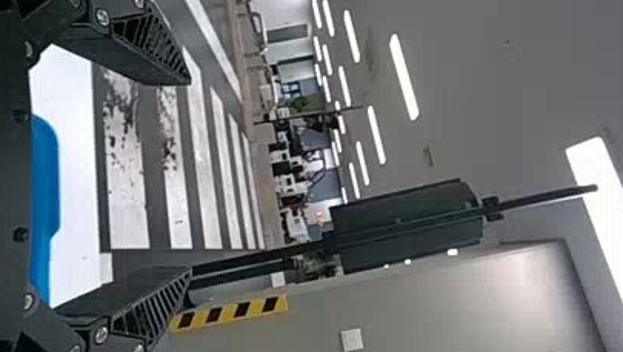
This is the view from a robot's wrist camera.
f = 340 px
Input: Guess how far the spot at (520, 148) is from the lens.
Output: 2.448 m.
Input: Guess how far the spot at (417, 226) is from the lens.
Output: 1.567 m.
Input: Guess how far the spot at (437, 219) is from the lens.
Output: 1.557 m.
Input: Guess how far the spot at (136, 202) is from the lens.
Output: 2.090 m.
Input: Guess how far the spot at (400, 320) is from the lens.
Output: 2.107 m.
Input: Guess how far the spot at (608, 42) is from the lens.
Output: 1.682 m.
